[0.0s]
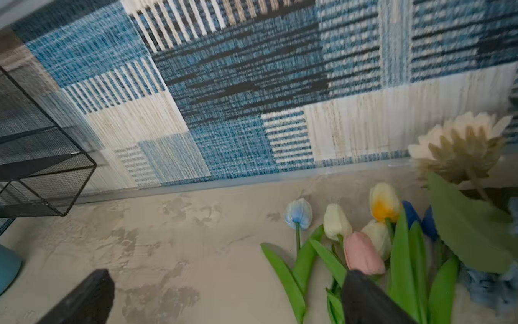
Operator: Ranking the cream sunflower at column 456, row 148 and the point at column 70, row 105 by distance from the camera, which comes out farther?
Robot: the point at column 70, row 105
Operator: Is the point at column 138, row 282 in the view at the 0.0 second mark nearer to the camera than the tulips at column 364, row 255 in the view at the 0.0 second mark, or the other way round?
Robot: the tulips at column 364, row 255 in the view at the 0.0 second mark
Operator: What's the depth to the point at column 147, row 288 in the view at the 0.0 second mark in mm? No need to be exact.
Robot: ~394 mm
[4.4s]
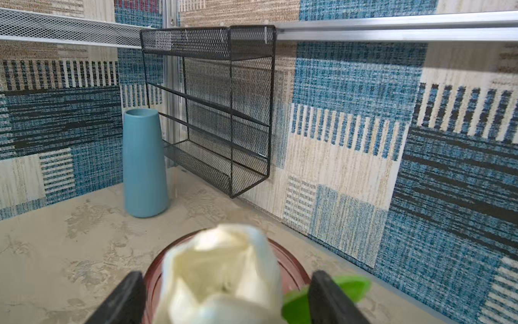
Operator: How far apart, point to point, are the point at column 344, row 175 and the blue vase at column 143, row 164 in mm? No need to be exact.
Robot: ~399 mm
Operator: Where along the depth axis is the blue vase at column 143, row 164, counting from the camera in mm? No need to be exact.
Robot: ~513 mm
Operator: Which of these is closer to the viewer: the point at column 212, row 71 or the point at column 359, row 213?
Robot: the point at column 359, row 213
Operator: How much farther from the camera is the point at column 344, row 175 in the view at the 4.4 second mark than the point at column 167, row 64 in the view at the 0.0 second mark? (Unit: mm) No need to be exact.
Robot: 130 mm
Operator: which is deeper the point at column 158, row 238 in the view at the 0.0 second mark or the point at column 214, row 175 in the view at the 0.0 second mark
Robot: the point at column 214, row 175 in the view at the 0.0 second mark
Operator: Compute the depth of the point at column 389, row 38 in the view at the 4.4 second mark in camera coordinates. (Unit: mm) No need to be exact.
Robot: ~373 mm
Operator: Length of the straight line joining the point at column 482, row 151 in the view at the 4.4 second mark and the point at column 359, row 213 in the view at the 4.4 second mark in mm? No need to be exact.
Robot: ~201 mm
